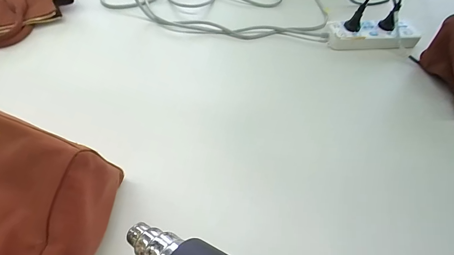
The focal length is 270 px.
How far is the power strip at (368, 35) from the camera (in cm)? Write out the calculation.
Edges: (329, 36), (420, 33)
True size ~ 19.7 cm
Size in pixels = sqrt((420 - 329)**2 + (36 - 33)**2) = 91 px
Depth = focal length * true size / size in pixels = 270 * 19.7 / 91 = 58.5 cm
